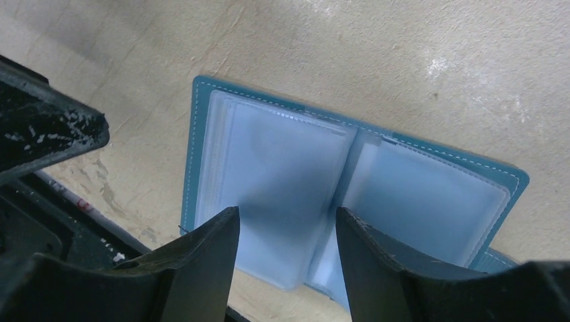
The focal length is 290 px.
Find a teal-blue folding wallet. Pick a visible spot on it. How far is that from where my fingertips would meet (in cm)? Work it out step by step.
Where the fingertips would meet: at (286, 216), depth ≈ 14.8 cm
Teal-blue folding wallet: at (288, 160), depth ≈ 14.2 cm
Ahead = object depth - fingertip depth = 14.2 - 14.8 = -0.6 cm
Right of the fingertips ≈ 0.1 cm
Down from the fingertips ≈ -2.8 cm
Straight-line distance = √(ahead² + right² + down²) = √((-0.6)² + 0.1² + (-2.8)²) = 2.9 cm
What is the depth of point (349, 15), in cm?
12.2
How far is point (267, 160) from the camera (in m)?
0.14
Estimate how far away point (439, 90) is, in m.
0.12
